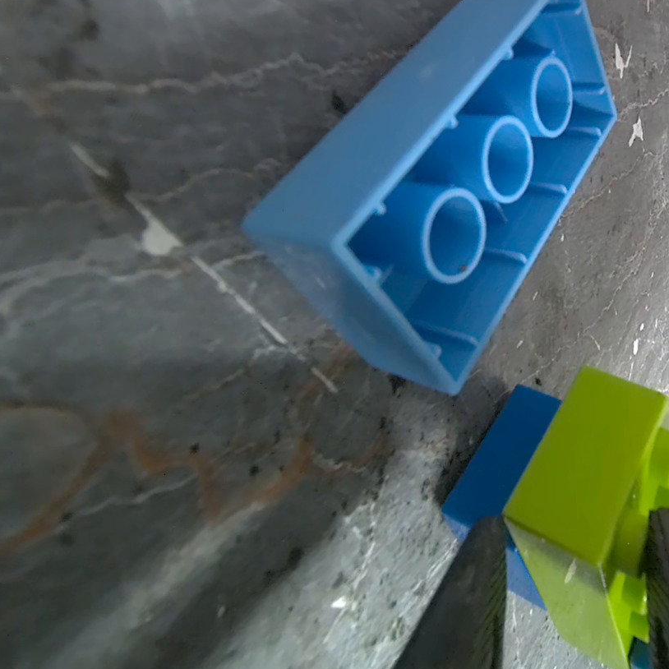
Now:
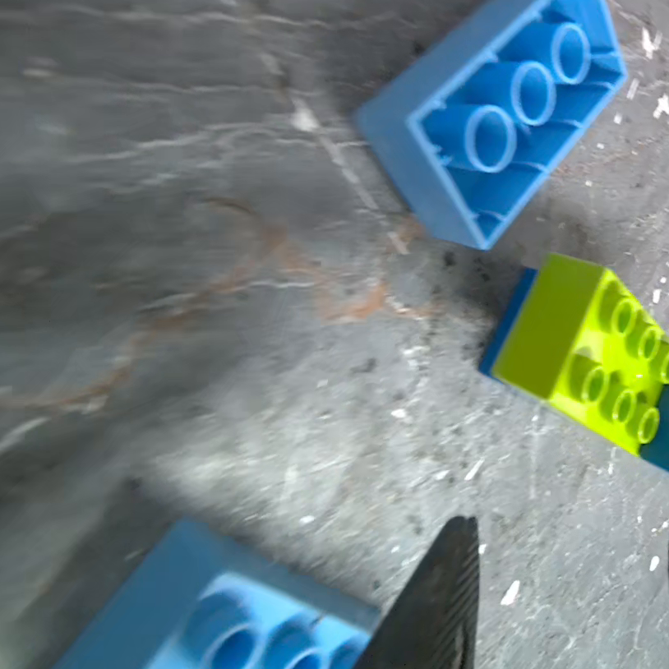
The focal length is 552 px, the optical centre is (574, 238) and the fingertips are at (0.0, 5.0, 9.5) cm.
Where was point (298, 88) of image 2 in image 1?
[144, 190]
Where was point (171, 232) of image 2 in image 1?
out of view
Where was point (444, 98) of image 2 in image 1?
[387, 194]
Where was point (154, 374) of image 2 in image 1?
out of view
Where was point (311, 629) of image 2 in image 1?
out of view
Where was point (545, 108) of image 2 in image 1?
[524, 177]
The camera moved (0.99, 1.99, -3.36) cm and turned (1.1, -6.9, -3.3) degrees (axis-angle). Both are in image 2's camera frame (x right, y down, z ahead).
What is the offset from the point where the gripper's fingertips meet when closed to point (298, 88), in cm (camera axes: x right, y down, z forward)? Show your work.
Same point in image 1: (144, 190)
Lens distortion: small
Without the rotation = (144, 190) rotated by (-1.1, 6.9, 3.3) degrees = (245, 183)
Disparity in y = 183 - 88 = 95 px
Pixels from centre = 183 - 238 = -55 px
Depth = (focal length × move down - pixels from centre × move ahead) / disparity = (552 × 1.99 - (-55) × (-3.36)) / 95 = (1098.48 - 184.8) / 95 = 913.68 / 95 = 9.6 cm
Right of the camera = (x - centre x) × depth / focal length = (298 - 574) × 9.6 / 552 = -4.8 cm
Down from the camera = (y - centre y) × depth / focal length = (88 - 238) × 9.6 / 552 = -2.6 cm
Offset = (right, down, depth) - fingertips = (-4.8, -2.6, 9.6) - (0.0, 5.0, 9.5) = (-4.8, -7.6, 0.1) cm
Between the fingers? no
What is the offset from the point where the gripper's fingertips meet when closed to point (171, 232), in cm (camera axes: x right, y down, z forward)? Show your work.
Same point in image 1: out of view, so can't triangulate
Depth by eye ≈ 9.2 cm
Right of the camera = (x - centre x) × depth / focal length = (171 - 574) × 9.2 / 552 = -6.7 cm
Down from the camera = (y - centre y) × depth / focal length = (232 - 238) × 9.2 / 552 = -0.1 cm
Offset = (right, down, depth) - fingertips = (-6.7, -0.1, 9.2) - (0.0, 5.0, 9.5) = (-6.7, -5.1, -0.3) cm
Between the fingers? no
